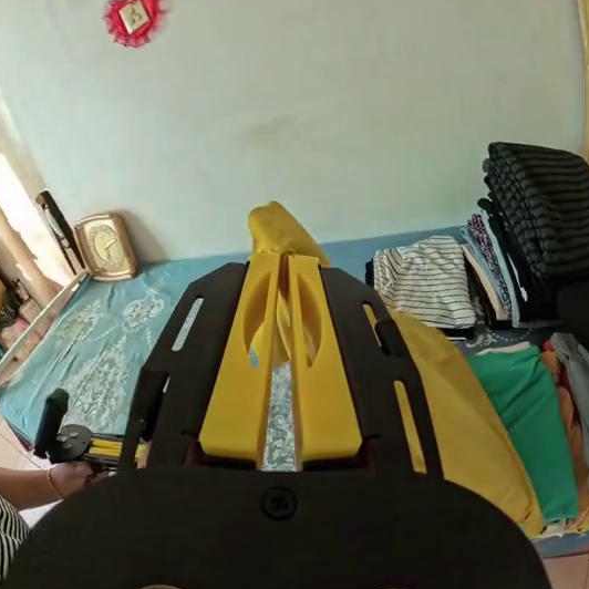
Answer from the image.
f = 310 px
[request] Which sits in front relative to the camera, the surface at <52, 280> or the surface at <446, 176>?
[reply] the surface at <446, 176>
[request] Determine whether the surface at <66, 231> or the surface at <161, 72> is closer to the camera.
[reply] the surface at <161, 72>
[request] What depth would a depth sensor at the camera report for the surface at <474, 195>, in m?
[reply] 1.18 m
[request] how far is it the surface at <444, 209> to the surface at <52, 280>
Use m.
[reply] 3.35 m
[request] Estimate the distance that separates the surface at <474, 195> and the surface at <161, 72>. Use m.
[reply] 1.47 m
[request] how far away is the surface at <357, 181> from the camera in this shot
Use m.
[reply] 1.26 m
